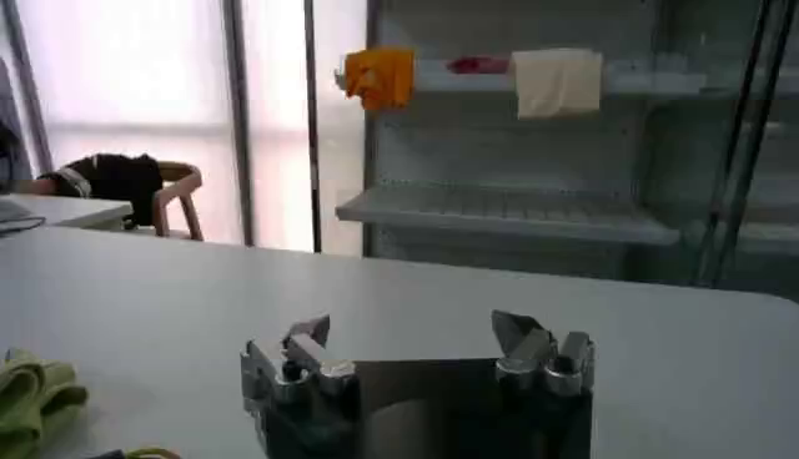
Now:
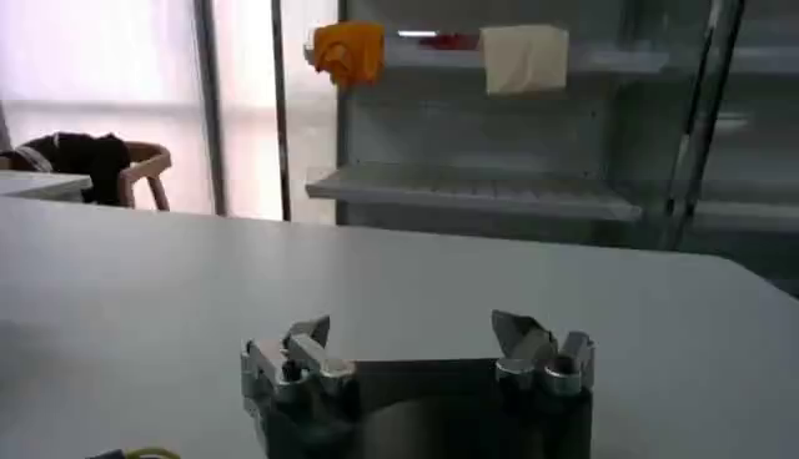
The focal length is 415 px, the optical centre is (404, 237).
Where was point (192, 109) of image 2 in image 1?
[222, 129]
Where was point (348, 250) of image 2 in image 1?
[389, 286]
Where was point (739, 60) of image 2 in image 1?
[785, 79]
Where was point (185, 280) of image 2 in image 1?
[231, 320]
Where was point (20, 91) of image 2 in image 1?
[60, 111]
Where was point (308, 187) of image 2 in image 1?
[338, 210]
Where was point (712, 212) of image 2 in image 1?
[756, 236]
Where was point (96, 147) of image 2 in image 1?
[132, 168]
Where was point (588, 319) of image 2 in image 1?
[647, 370]
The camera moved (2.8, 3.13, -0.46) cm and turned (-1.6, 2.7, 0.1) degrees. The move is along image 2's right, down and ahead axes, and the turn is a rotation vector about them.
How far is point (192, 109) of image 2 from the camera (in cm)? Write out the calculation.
Same point in image 1: (222, 129)
Lens distortion: small
Without the rotation = (222, 129) rotated by (1.6, -2.7, -0.1) degrees = (196, 114)
Disparity in y = 114 - 109 = 5 px, too small to triangulate
Depth by eye ~ 188.2 cm
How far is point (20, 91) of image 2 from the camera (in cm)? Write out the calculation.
Same point in image 1: (60, 111)
Lens distortion: small
Without the rotation = (60, 111) rotated by (1.6, -2.7, -0.1) degrees = (22, 93)
Disparity in x = 22 - 20 = 2 px, too small to triangulate
Depth by eye ~ 202.6 cm
